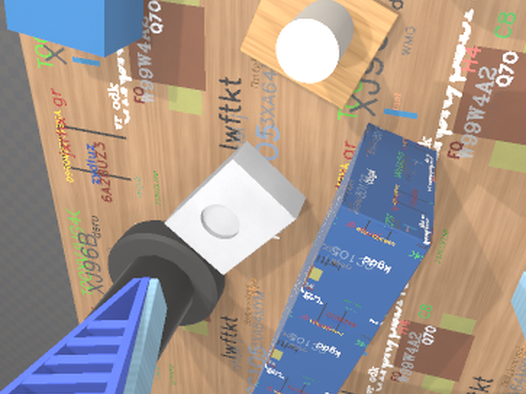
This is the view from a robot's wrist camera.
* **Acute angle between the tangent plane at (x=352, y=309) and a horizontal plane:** 0°
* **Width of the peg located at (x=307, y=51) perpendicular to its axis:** 1.2 inches
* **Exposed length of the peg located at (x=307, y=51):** 1.8 inches
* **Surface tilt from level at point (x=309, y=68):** 0°
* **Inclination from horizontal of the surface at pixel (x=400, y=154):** 90°
